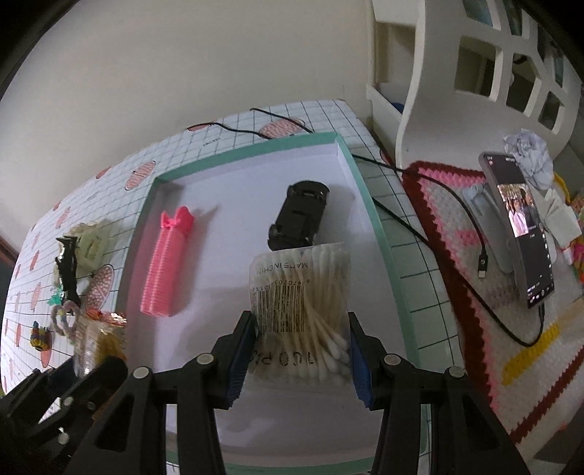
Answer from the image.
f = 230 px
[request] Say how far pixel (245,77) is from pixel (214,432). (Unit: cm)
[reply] 52
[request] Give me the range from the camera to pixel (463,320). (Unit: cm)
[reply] 15
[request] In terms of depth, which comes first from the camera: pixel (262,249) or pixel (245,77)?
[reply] pixel (262,249)
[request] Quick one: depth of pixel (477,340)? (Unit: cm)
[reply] 13
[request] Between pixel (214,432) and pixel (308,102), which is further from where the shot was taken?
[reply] pixel (308,102)
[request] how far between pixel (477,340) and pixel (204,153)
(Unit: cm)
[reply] 41
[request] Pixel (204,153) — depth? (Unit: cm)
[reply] 30
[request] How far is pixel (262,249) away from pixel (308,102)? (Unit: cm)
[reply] 32
